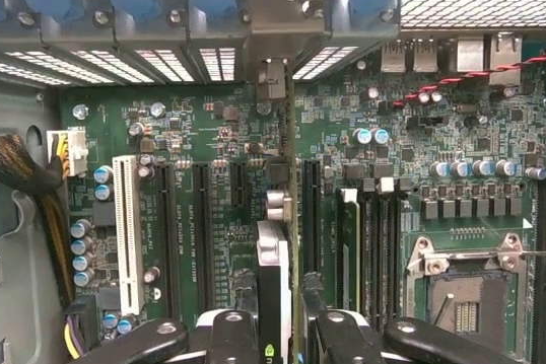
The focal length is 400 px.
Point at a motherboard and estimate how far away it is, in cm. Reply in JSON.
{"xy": [415, 196], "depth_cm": 23.5}
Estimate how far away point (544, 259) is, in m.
0.243
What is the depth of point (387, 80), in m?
0.227
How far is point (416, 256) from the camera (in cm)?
23.7
